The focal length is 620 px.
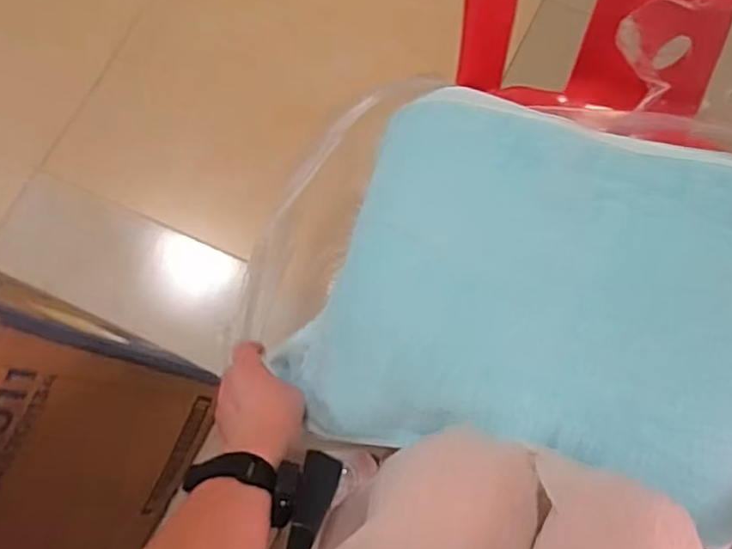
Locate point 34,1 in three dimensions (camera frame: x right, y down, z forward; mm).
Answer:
(-523, -444, 1171)

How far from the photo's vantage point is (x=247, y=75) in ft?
3.412

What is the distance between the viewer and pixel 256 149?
1.025m

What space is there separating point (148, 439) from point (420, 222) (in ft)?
1.430

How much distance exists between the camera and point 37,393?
0.591 metres

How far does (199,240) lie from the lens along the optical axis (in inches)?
39.97

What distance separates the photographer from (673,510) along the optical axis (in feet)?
1.235

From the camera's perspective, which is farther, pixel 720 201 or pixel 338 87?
pixel 338 87

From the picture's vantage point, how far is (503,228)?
0.531m

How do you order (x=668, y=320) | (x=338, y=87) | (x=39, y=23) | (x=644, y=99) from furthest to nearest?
(x=39, y=23) > (x=338, y=87) > (x=644, y=99) > (x=668, y=320)

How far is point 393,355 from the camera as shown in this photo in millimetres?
522

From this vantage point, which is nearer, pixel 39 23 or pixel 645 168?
pixel 645 168

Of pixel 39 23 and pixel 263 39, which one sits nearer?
pixel 263 39

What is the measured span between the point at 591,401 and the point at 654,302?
9.8 cm

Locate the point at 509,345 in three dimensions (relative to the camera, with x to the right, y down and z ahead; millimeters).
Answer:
(122, 60, 507)

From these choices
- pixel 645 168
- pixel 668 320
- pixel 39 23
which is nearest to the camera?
pixel 668 320

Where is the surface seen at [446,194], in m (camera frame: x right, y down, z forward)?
(0.073, -0.068, 0.538)

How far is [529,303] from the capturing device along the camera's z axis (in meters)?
0.512

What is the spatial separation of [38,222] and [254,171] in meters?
0.337

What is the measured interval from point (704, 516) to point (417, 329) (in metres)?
0.284

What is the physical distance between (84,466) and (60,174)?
0.562m

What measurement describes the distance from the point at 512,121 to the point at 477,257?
0.429 ft

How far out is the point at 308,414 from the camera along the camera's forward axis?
23.25 inches
